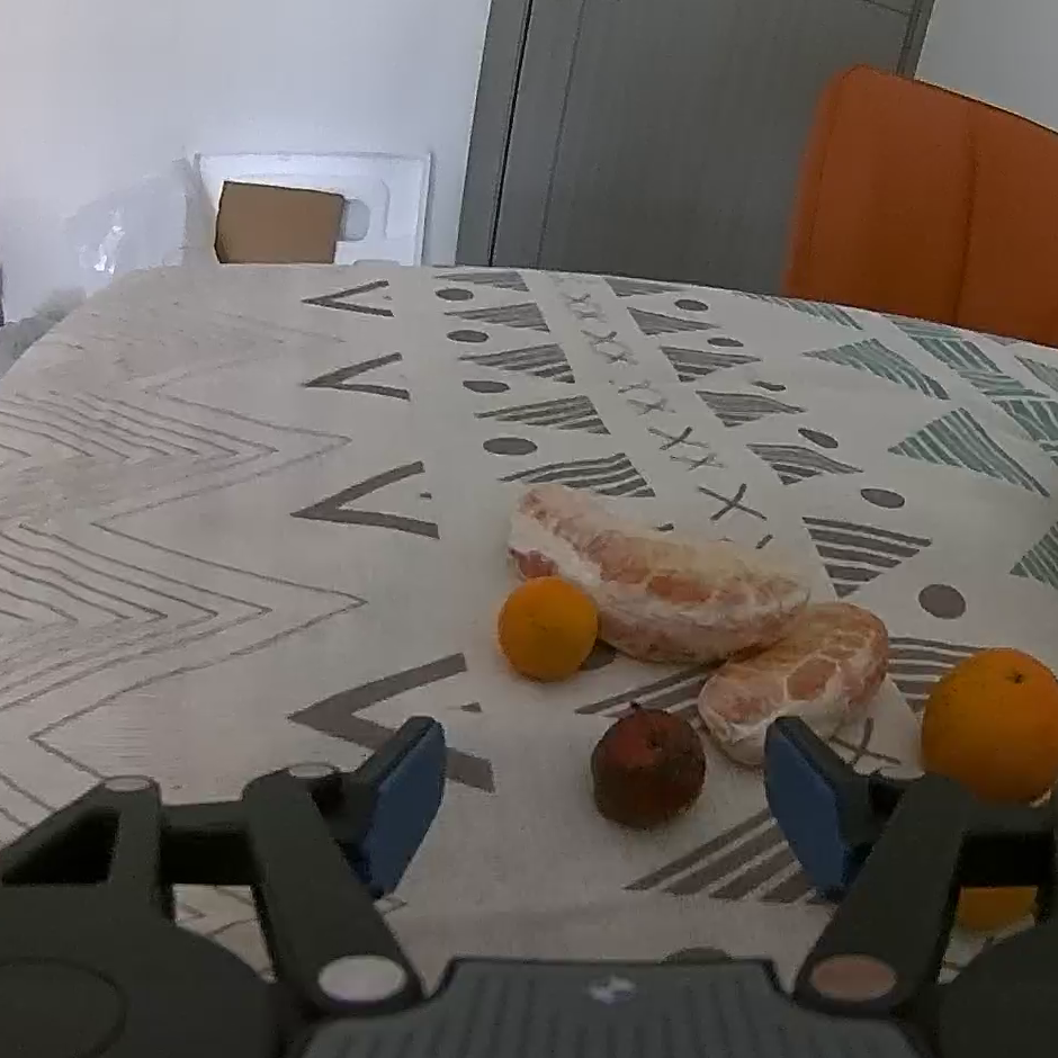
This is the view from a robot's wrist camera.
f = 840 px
1. If someone behind the camera can't find the dark red fruit at (648, 767), should I say check to the right or left of the big orange at (995, 724)?
Left
2. Should a centred tool travel towards or away from the right side of the frame to grab the big orange at (995, 724)?
Towards
